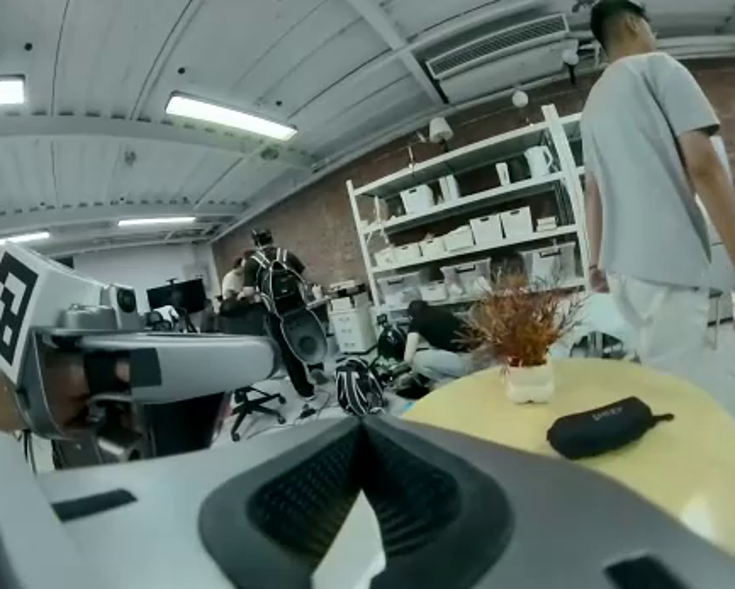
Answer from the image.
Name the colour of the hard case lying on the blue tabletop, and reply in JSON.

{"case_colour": "black", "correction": "The tabletop is yellow, not blue."}

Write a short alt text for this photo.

A gripper's view of a workshop with people, white storage shelves and a yellow table holding a potted plant and a black case.

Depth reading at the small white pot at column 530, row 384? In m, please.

0.4 m

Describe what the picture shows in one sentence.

Seen past a gripper in the foreground, several people stand or crouch in a room with a brick wall, shelves of white containers, and a yellow table with a dried-looking plant and a black case on it.

